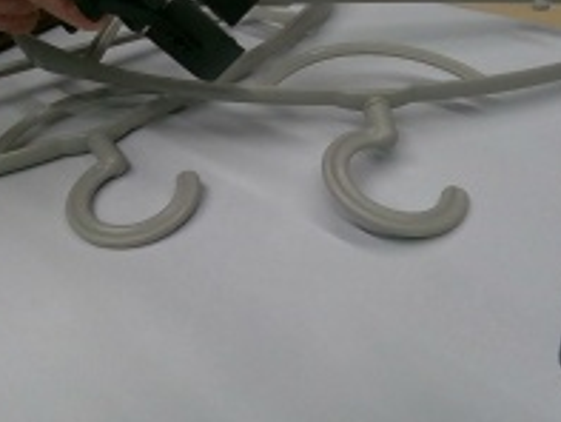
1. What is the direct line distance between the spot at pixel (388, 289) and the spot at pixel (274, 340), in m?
Approximately 0.049 m.
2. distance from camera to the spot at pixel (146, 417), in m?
Roughly 0.207 m.
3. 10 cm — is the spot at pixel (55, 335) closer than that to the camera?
nope
